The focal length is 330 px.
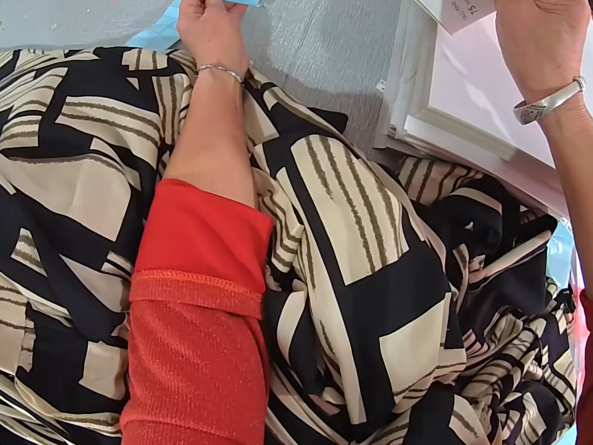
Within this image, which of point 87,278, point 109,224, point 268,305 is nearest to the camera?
point 87,278

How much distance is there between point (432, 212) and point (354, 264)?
121 mm

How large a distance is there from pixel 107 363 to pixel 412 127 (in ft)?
0.940

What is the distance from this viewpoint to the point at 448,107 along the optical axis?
21.6 centimetres

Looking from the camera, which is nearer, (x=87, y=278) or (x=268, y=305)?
(x=87, y=278)

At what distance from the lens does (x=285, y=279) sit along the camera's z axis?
24.8 cm

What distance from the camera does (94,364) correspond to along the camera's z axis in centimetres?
18.3

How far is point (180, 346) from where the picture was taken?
176 millimetres

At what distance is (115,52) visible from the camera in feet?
0.893

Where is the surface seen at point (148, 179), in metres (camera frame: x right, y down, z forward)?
(-0.118, -0.037, 0.246)

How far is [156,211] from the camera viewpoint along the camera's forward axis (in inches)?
8.73

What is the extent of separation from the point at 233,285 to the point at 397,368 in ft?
0.392

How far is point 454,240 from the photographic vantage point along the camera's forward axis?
261mm

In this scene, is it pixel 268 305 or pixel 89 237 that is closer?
pixel 89 237

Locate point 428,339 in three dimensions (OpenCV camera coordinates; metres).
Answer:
(0.084, 0.073, 0.188)

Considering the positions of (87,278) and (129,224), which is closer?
(87,278)

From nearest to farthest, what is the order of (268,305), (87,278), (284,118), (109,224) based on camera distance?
(87,278) < (109,224) < (268,305) < (284,118)

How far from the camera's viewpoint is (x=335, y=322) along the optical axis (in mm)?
205

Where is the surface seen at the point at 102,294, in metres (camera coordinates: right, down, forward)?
(-0.134, 0.047, 0.196)

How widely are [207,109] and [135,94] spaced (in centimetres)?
7.1

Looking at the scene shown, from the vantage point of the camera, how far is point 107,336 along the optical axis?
189 mm

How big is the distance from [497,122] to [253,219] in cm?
20.6

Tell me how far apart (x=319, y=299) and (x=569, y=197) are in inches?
7.91
